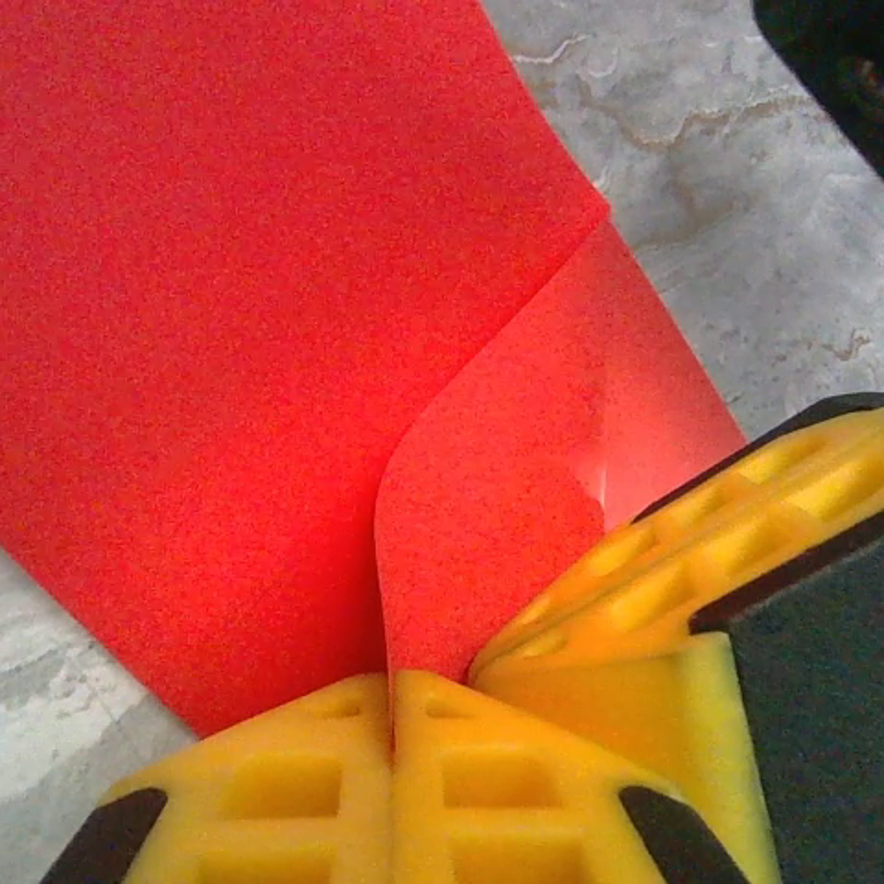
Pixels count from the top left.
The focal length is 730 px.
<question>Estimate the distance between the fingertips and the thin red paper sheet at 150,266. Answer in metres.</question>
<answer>0.063</answer>
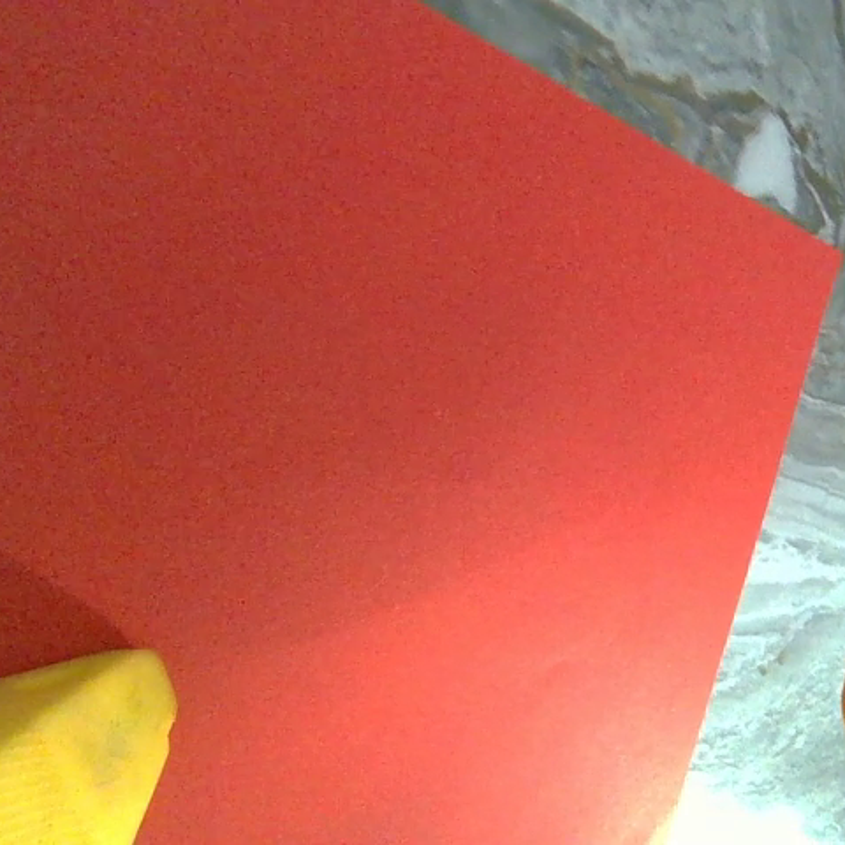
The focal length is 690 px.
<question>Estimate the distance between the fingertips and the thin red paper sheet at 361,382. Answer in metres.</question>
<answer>0.047</answer>
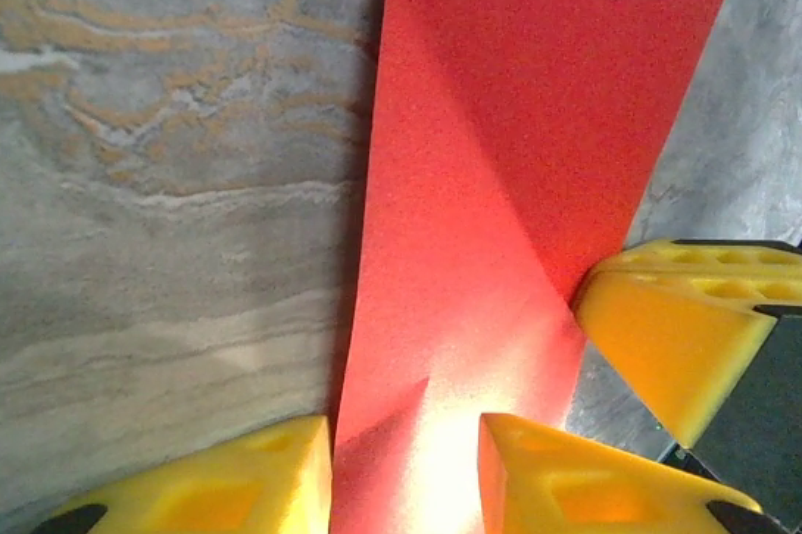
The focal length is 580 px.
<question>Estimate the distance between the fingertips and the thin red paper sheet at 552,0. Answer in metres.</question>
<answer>0.074</answer>
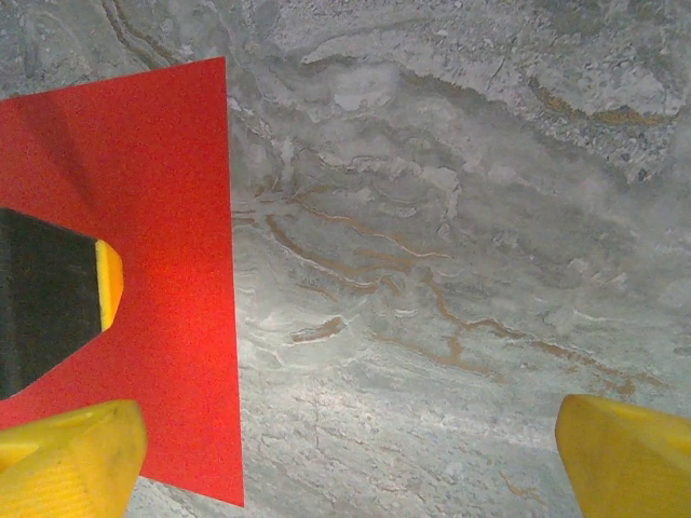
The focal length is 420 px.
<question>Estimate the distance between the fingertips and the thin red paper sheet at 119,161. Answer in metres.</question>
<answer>0.172</answer>
